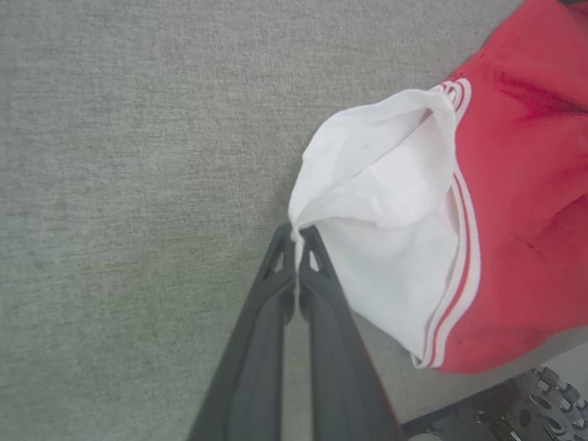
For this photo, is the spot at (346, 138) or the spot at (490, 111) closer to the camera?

Looks like the spot at (346, 138).

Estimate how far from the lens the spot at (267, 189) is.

145 mm.

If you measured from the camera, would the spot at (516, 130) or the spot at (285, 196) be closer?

That's the spot at (285, 196).

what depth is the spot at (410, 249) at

Somewhere near 148 mm.

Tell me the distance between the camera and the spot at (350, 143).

147 mm, roughly.

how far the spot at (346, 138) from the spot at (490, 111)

~109 mm

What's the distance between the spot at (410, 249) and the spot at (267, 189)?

About 77 mm.

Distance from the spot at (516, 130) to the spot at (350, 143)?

Somewhere around 126 mm.

